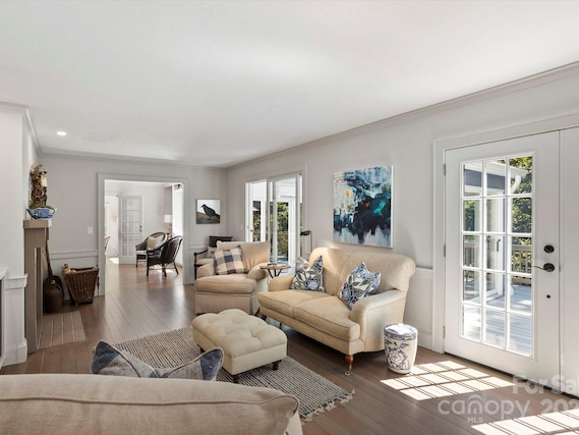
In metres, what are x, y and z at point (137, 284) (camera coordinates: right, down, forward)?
(-3.06, 1.36, 6.70)

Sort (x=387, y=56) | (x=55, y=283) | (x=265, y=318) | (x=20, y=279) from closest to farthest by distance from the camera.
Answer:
(x=387, y=56) → (x=20, y=279) → (x=265, y=318) → (x=55, y=283)

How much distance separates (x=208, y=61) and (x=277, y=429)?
2.28 meters

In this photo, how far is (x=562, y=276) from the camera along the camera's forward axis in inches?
98.4

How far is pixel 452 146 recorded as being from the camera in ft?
10.4

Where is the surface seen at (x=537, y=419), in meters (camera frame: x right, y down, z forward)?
(1.65, 1.34, 2.19)

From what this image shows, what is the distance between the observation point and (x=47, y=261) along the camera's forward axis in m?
5.08

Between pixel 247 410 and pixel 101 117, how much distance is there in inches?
151

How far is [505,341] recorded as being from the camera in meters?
2.83

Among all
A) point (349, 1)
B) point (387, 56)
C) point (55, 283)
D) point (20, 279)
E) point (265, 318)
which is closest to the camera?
point (349, 1)

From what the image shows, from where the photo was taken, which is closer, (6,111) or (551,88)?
(551,88)

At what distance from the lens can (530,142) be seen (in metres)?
2.67

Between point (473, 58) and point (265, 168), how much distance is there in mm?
4154

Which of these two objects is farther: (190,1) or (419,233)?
(419,233)

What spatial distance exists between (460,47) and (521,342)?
2372mm

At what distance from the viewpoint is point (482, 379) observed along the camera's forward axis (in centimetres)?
273

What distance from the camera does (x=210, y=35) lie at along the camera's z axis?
1.96m

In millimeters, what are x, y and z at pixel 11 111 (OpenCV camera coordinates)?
(-2675, -1019, 3203)

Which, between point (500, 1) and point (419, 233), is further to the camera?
point (419, 233)

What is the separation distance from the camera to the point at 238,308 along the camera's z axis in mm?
4353

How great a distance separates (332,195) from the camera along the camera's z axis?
4.57 m

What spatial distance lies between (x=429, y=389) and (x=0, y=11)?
3.67 meters

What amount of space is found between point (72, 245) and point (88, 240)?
0.77 feet
